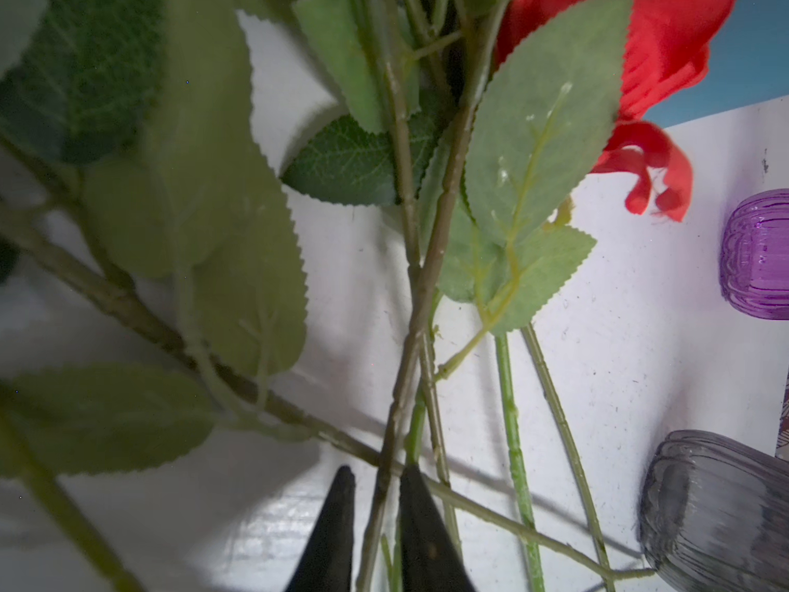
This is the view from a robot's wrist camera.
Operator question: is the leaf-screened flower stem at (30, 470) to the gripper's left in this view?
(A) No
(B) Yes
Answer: (B) Yes
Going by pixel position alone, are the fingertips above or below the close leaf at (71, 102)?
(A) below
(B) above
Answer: (A) below
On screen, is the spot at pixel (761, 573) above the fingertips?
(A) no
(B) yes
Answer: (A) no
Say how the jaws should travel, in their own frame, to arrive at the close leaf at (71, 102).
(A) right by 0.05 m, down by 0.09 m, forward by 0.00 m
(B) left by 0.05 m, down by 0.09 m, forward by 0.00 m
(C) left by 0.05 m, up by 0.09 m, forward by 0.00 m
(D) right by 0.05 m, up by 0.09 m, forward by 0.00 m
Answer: (C) left by 0.05 m, up by 0.09 m, forward by 0.00 m
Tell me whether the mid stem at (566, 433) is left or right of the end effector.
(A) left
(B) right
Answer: (B) right
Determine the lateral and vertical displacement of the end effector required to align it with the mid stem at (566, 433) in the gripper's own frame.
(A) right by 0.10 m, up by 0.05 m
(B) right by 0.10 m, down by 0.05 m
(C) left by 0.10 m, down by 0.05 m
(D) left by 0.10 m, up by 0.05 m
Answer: (B) right by 0.10 m, down by 0.05 m
